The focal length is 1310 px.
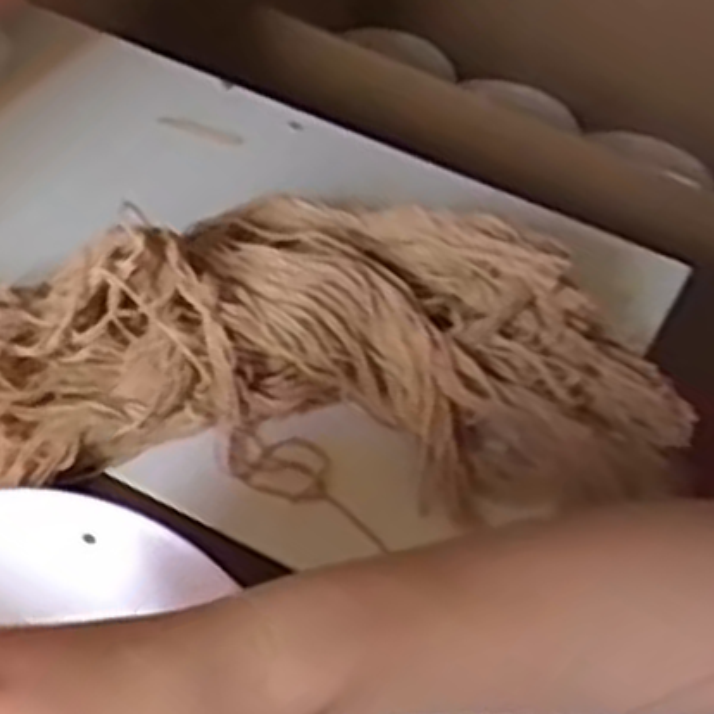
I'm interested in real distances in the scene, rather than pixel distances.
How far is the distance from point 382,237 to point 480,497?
0.152 meters

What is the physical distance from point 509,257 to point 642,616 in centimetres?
34.1

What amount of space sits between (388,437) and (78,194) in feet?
0.953

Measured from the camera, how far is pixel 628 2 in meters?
1.612

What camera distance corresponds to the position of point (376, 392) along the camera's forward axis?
662mm

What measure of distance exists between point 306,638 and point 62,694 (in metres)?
0.062

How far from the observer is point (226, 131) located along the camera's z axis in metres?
0.879

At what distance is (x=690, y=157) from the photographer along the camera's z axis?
178.9 cm

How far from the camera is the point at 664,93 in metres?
1.696

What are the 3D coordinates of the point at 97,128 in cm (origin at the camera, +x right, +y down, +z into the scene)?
(-16.7, -14.8, 84.0)

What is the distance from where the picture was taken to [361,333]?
654mm

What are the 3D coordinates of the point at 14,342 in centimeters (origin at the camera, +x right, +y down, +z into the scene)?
(-15.4, -0.7, 58.3)

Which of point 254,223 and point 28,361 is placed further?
point 254,223

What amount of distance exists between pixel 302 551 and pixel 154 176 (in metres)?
0.337

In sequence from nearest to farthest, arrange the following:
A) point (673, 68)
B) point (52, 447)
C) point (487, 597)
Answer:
point (487, 597), point (52, 447), point (673, 68)

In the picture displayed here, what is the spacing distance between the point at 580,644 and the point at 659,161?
1530mm

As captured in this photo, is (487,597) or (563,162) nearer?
(487,597)

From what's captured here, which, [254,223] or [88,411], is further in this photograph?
[254,223]

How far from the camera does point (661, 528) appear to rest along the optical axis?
406 mm

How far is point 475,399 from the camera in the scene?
2.124ft

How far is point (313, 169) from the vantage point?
0.887m

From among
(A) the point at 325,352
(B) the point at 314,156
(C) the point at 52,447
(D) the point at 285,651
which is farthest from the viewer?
(B) the point at 314,156

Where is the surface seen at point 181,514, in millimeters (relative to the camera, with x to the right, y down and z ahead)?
(-82, 74, 607)
